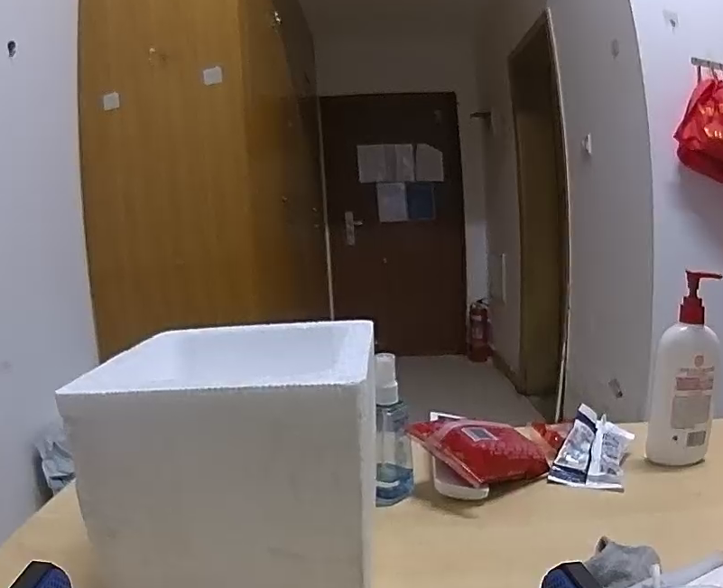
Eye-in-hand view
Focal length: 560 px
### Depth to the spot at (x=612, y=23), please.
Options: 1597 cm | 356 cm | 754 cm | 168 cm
168 cm

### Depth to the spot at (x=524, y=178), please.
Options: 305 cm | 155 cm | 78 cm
305 cm

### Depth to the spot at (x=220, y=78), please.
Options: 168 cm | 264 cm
168 cm

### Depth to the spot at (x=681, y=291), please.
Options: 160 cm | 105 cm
160 cm

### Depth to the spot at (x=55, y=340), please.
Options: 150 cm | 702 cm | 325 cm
150 cm

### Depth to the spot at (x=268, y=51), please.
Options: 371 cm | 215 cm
215 cm

